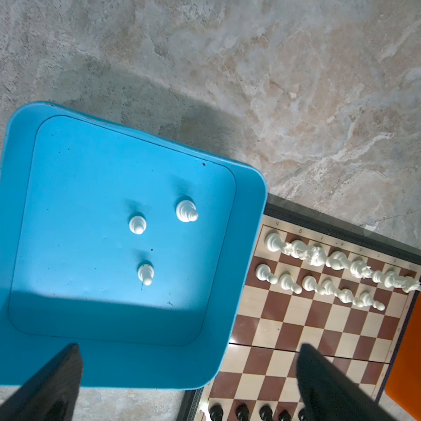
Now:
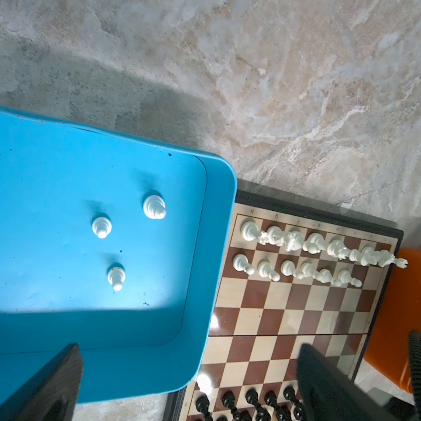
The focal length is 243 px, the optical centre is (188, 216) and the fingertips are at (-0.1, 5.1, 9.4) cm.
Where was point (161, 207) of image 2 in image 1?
[194, 211]
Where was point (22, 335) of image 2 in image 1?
[55, 319]
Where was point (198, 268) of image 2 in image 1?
[222, 273]
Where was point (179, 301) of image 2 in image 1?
[201, 305]
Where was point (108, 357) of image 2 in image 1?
[130, 351]
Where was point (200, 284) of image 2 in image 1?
[223, 289]
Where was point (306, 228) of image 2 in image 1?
[329, 246]
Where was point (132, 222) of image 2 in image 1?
[165, 223]
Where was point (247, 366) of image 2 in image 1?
[263, 380]
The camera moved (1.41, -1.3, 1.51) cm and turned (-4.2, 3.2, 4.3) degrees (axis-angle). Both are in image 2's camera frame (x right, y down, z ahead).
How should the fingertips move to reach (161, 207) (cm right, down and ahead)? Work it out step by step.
Match in image 1: (194, 211)
Lens distortion: small
Corrected for the turn = (194, 211) rotated by (4.2, -3.2, -4.3) degrees = (179, 193)
Parallax in x = 179 - 161 = 18 px
Pixels from centre = 179 - 188 = -9 px
Depth = (focal length · move right - pixels from centre · move ahead) / parallax = (243 · 1.41 - (-9) · 1.51) / 18 = (342.63 - (-13.59)) / 18 = 356.22 / 18 = 19.8 cm
Right of the camera = (x - centre x) · depth / focal length = (161 - 188) · 19.8 / 243 = -2.2 cm
Down from the camera = (y - centre y) · depth / focal length = (207 - 216) · 19.8 / 243 = -0.7 cm
Offset = (right, down, depth) - fingertips = (-2.2, -0.7, 19.8) - (-0.1, 5.1, 9.4) = (-2.1, -5.8, 10.4) cm
If I closed now, would that point be between the fingertips? no
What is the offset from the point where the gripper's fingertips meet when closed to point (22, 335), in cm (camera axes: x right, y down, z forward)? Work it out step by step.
Match in image 1: (55, 319)
Lens distortion: small
Corrected for the turn = (55, 319) rotated by (4.2, -3.2, -4.3) degrees = (49, 312)
Parallax in x = 49 - 22 = 27 px
Pixels from centre = 49 - 188 = -139 px
Depth = (focal length · move right - pixels from centre · move ahead) / parallax = (243 · 1.41 - (-139) · 1.51) / 27 = (342.63 - (-209.89)) / 27 = 552.52 / 27 = 20.5 cm
Right of the camera ≈ -14.1 cm
Down from the camera ≈ 9.4 cm
Offset = (right, down, depth) - fingertips = (-14.1, 9.4, 20.5) - (-0.1, 5.1, 9.4) = (-14.0, 4.3, 11.1) cm
If I closed now, would that point be between the fingertips? no
